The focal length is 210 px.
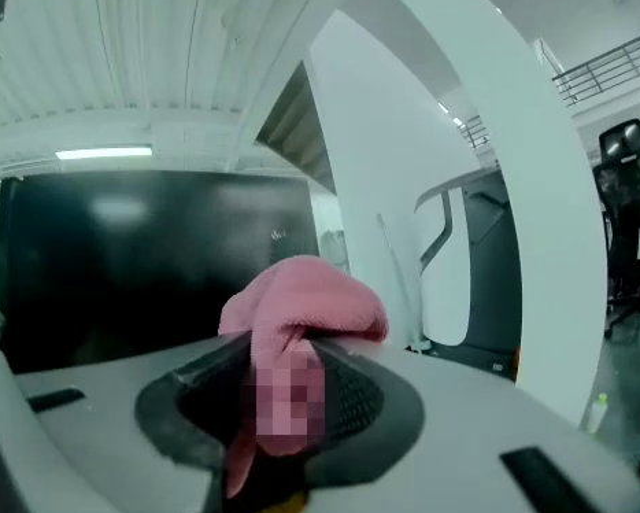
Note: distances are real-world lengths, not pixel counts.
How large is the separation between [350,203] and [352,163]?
0.864 feet

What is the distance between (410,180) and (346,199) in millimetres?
739

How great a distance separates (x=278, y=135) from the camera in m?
2.314

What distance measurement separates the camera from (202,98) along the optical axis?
1583 millimetres

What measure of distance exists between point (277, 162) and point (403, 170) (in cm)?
224.3

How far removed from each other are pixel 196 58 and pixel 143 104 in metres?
0.841

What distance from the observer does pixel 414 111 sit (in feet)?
6.391

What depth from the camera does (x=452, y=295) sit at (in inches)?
39.53

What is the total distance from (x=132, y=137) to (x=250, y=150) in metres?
1.593

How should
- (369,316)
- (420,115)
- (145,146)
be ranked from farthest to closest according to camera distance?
(420,115) > (145,146) > (369,316)

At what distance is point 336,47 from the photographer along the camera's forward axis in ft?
4.490

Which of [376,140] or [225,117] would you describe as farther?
[225,117]

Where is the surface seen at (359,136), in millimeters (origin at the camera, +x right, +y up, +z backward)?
(302, 817, -1312)

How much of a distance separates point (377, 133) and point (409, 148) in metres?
0.427

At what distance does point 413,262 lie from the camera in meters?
1.366

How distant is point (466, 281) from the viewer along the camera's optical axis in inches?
36.91

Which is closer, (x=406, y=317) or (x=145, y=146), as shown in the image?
(x=406, y=317)

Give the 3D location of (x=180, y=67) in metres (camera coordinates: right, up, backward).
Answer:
(-1.175, 1.676, -1.124)

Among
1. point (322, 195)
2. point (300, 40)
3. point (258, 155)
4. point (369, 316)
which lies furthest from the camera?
point (322, 195)

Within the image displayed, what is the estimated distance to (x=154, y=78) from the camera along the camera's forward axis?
1102 millimetres

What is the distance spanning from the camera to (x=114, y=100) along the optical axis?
42.57 inches

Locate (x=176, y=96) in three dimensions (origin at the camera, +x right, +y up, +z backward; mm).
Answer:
(-1418, 1634, -1421)

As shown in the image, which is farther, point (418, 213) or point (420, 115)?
point (420, 115)
